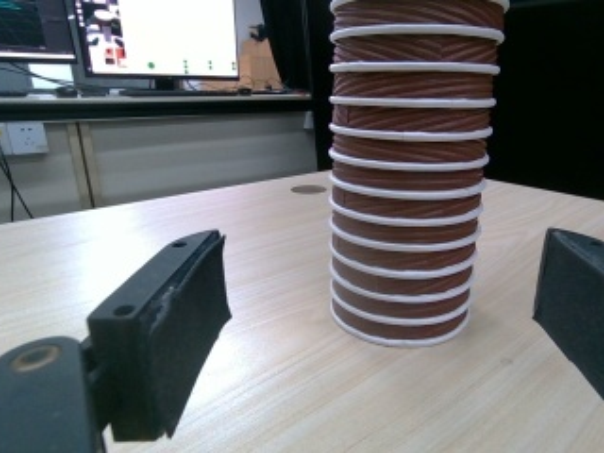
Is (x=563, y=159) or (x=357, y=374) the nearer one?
(x=357, y=374)

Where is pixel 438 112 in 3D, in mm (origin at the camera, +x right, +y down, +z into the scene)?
(62, -52, 181)

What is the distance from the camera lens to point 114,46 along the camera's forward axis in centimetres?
155.8

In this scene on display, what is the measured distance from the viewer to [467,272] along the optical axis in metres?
0.22

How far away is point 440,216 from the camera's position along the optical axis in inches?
7.68

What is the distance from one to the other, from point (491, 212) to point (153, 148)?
1244 mm

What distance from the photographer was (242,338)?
233 millimetres

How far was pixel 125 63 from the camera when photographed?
159.0 cm

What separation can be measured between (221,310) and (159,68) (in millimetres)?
1753

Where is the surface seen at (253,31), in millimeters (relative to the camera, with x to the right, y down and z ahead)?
(-225, -932, 1968)

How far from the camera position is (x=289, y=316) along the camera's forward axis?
9.99 inches

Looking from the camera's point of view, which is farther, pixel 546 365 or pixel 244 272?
pixel 244 272

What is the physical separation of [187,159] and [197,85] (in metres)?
0.44

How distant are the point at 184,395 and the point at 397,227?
5.59 inches

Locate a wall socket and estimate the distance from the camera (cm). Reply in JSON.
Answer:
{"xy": [8, 138], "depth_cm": 119.0}

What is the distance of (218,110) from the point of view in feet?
4.74

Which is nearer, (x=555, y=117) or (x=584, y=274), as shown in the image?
(x=584, y=274)

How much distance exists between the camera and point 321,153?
1.57 meters
